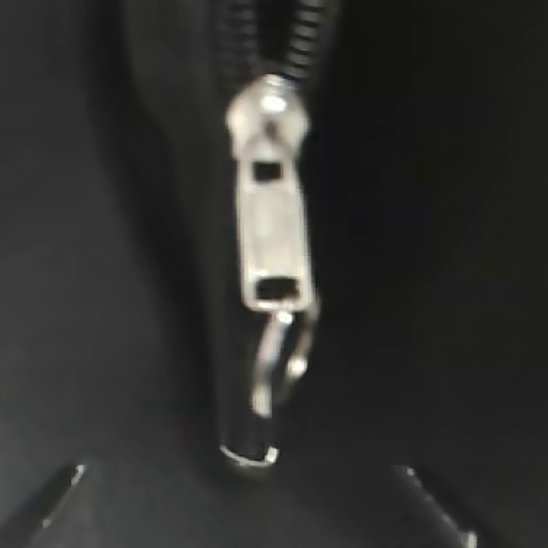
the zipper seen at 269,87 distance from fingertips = 6.9 cm
